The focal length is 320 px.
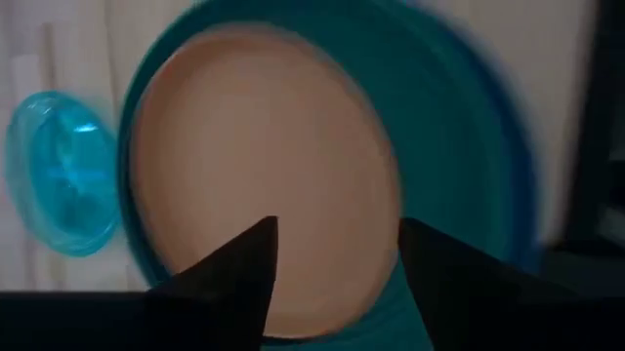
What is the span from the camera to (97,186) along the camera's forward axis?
30.3 cm

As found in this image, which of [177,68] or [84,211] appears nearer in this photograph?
[177,68]

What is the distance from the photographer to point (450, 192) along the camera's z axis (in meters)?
0.170

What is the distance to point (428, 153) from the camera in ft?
0.568

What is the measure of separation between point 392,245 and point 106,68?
28.1 centimetres

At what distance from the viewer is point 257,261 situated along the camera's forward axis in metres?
0.077

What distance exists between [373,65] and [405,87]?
0.022 metres

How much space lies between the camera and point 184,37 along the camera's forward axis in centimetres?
20.0

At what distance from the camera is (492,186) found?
15.8 cm

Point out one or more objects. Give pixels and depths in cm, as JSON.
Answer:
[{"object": "brown plate", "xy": [264, 146], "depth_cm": 21.1}]

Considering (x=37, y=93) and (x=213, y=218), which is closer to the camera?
(x=213, y=218)

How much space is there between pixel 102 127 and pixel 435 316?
0.318 metres

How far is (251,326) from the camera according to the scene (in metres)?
0.075

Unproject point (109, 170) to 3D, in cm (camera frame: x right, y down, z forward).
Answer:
(-19.2, -0.9, 29.4)

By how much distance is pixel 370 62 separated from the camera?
178 millimetres

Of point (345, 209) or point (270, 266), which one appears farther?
point (345, 209)

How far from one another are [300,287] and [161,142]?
139 mm

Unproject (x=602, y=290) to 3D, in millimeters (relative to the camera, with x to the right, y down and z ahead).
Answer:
(167, 64, 182)
